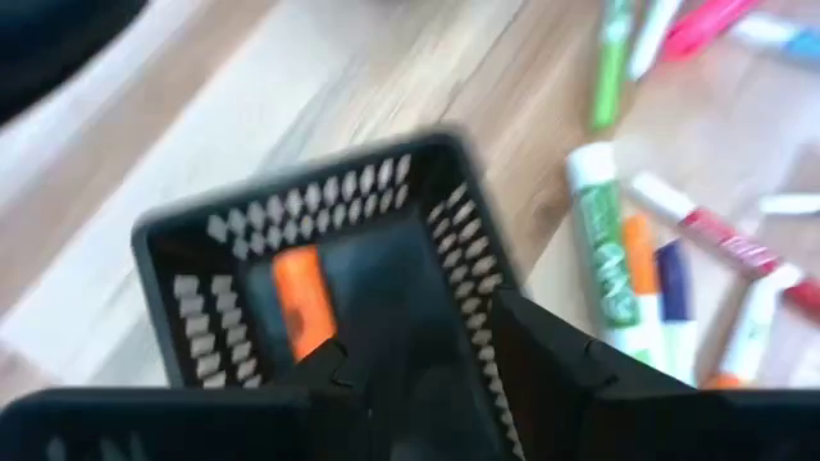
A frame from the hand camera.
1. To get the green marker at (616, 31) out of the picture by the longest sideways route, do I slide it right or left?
left
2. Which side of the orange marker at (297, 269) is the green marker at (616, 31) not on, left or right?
left
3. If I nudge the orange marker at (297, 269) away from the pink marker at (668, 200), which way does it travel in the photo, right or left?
left
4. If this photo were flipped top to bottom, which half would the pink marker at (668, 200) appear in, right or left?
right
